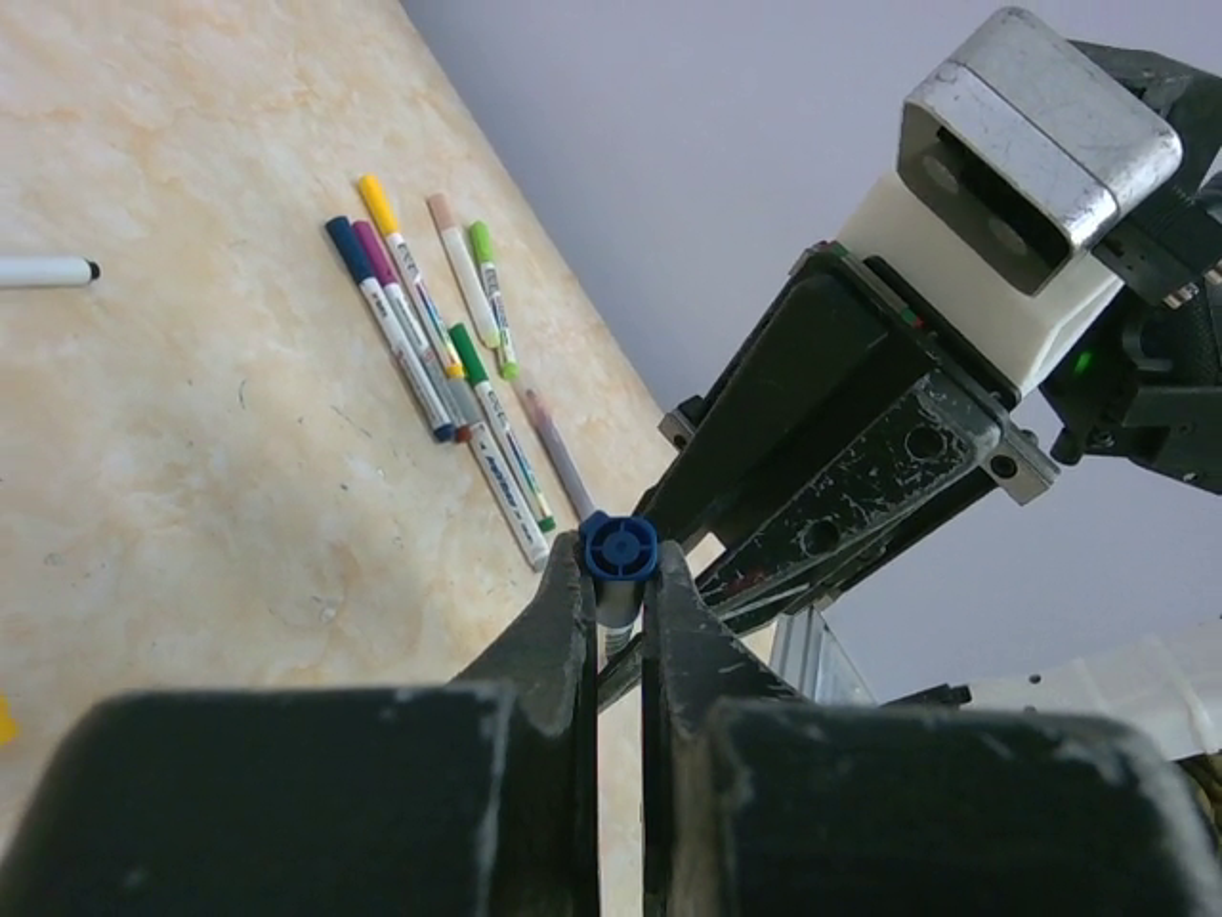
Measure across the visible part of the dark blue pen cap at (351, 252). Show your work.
True size ≈ 3.9 cm
Edges: (334, 218), (365, 279)
Size in pixels = sqrt((365 - 334)^2 + (279 - 218)^2) = 68 px
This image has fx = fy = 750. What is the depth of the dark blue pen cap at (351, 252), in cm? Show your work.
Depth = focal length * true size / size in pixels = 750 * 3.9 / 68 = 43.0 cm
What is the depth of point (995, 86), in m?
0.13
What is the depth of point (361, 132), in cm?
49.7
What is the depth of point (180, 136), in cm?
35.6
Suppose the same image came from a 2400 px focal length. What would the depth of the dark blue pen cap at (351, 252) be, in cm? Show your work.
Depth = focal length * true size / size in pixels = 2400 * 3.9 / 68 = 137.6 cm
